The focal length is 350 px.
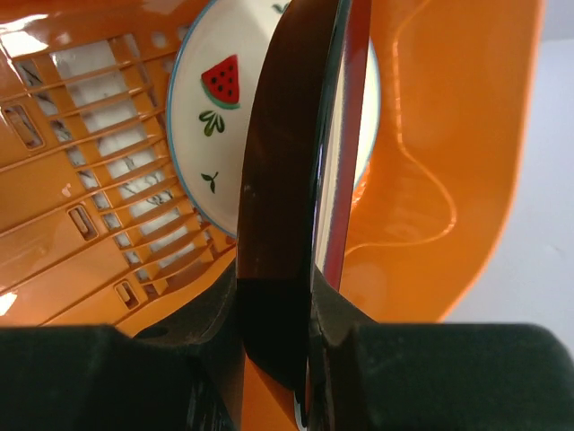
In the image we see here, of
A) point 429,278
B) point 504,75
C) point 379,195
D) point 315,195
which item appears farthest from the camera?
point 379,195

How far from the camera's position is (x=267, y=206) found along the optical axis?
93 mm

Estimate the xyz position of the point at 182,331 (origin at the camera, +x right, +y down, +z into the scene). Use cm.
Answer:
(-2.2, 2.4, 7.3)

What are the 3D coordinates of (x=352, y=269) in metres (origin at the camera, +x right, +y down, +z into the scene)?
(0.062, 0.052, 0.349)

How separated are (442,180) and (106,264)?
0.962ft

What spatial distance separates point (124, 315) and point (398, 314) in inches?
8.39

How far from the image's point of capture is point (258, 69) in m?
0.255

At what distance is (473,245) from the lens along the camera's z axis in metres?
0.308

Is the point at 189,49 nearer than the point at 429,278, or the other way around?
the point at 189,49

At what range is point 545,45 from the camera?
19.72 inches

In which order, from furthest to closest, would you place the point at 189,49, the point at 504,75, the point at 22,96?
1. the point at 504,75
2. the point at 189,49
3. the point at 22,96

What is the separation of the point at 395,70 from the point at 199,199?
208 mm

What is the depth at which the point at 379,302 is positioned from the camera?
0.999 feet

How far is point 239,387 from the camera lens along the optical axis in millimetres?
114

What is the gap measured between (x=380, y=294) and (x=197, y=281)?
0.159m

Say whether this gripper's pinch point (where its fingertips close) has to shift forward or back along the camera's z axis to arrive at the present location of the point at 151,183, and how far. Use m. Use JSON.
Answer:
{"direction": "forward", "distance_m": 0.098}

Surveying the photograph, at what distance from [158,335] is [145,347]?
30mm

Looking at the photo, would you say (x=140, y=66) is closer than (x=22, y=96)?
No

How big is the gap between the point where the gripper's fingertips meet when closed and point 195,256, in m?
0.152

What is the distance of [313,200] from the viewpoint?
90 mm

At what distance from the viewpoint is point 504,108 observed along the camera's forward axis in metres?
0.266

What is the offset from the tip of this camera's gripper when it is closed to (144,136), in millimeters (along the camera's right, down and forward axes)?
(-91, -73, 85)

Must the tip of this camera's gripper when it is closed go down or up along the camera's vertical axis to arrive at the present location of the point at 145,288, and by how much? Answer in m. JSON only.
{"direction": "down", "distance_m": 0.034}

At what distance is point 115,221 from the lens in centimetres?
23.8

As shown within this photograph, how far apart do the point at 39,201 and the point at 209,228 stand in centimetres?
11.7

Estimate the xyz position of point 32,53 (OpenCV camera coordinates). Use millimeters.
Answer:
(-136, -87, 184)

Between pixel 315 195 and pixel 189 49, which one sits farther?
pixel 189 49
